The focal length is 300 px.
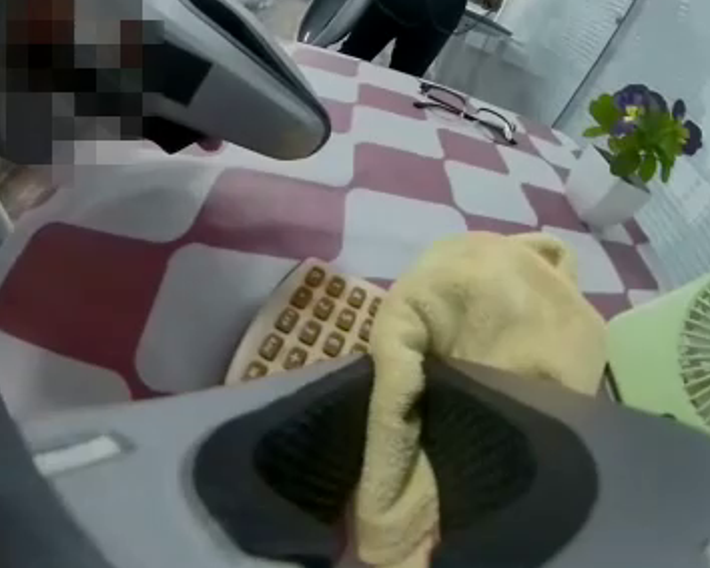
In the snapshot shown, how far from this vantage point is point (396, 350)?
107mm

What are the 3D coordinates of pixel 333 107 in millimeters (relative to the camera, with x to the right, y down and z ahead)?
(-25, -167, 259)

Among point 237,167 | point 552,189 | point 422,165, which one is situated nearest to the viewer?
point 237,167

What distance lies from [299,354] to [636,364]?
0.659ft

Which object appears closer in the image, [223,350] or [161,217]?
[223,350]

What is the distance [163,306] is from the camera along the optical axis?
0.438ft

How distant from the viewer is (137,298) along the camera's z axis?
0.131 meters

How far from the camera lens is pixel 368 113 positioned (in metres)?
0.270

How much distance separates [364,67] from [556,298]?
38.7cm

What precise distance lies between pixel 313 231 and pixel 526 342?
0.125 m

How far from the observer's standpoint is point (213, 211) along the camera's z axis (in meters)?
0.166

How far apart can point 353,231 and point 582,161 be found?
26.7 cm

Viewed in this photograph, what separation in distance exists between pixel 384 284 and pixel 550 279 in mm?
88

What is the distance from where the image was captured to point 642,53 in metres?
0.481

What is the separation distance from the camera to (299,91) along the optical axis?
0.357 feet

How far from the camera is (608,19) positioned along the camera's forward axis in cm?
56.0

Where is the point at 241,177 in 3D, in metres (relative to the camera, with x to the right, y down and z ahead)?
(-0.075, -0.065, 0.184)

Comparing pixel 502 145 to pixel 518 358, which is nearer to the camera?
pixel 518 358

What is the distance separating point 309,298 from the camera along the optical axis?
0.136 meters

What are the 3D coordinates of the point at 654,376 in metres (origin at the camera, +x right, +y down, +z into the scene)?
(0.180, 0.071, 0.138)

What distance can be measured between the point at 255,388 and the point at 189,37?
106 mm

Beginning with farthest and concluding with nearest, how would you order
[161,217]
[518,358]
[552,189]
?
1. [552,189]
2. [161,217]
3. [518,358]
